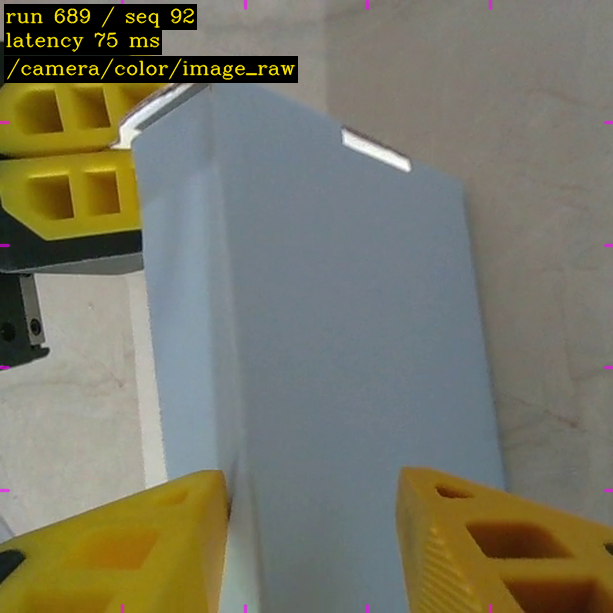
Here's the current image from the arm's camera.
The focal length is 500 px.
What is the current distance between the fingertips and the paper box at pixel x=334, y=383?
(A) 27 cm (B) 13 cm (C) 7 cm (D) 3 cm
(D)
